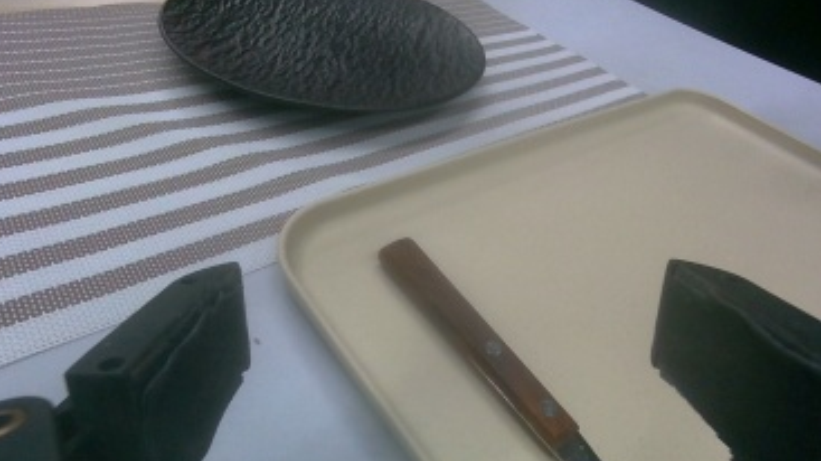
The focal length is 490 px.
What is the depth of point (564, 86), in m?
0.377
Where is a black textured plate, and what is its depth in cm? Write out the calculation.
Pixel: (352, 48)
Endpoints: (175, 49), (482, 49)
Span in the image = 482 - 175 = 307 px
Real span ≈ 19.7 cm
Depth = focal length · real span / span in the image = 490 · 19.7 / 307 = 31.4 cm
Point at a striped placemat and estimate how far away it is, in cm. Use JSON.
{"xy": [121, 177], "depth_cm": 21.9}
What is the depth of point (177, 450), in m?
0.069
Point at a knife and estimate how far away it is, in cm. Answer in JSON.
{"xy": [410, 267], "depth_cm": 19.6}
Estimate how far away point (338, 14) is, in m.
0.369
